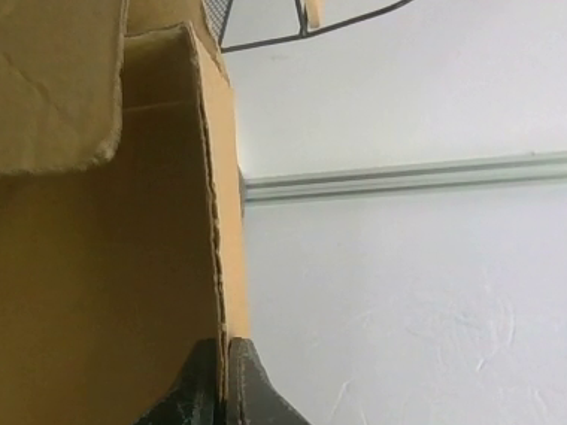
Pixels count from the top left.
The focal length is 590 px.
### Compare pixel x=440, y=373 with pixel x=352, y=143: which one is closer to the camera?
Pixel x=440, y=373.

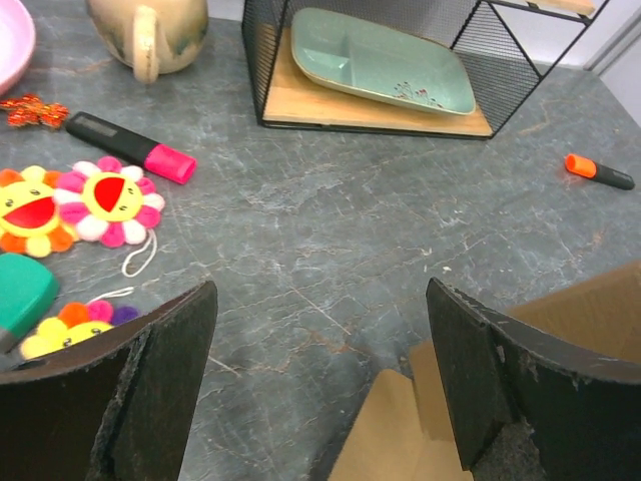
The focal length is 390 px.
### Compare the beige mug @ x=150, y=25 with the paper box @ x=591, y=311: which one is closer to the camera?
The paper box.

